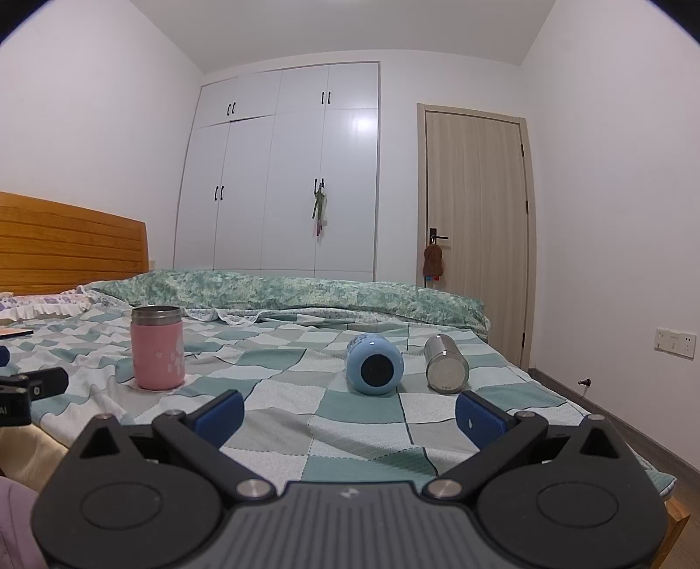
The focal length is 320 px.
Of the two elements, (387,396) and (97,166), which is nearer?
(387,396)

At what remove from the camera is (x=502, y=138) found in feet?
6.916

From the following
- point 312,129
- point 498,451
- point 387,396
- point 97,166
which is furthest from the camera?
point 312,129

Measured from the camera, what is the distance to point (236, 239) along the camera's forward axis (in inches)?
96.09

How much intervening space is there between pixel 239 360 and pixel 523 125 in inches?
108.93

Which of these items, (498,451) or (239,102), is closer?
(498,451)

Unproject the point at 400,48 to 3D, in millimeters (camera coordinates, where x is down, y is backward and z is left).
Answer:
(-2366, -2111, -449)

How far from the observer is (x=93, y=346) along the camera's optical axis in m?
0.593

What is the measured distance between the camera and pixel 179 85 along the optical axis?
207.0cm

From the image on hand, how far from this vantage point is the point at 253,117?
2343 mm

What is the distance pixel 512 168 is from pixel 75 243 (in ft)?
10.037

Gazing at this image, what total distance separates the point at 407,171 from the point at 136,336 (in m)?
2.282

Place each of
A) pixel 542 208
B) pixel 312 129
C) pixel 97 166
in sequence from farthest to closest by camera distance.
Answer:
pixel 312 129, pixel 542 208, pixel 97 166

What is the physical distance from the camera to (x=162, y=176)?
2.201 metres

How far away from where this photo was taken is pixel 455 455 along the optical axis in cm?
22.2

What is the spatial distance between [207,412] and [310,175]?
250.1 centimetres

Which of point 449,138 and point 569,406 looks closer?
point 569,406

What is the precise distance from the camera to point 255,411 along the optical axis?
0.348 metres

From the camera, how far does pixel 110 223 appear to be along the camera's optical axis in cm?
166.3

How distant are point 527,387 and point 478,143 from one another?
94.43 inches

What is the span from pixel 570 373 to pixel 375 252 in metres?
1.586

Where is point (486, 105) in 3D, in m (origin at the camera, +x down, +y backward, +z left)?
(-1.750, -2.095, -1.134)

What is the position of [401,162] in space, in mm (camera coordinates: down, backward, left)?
(-1165, -2234, -394)
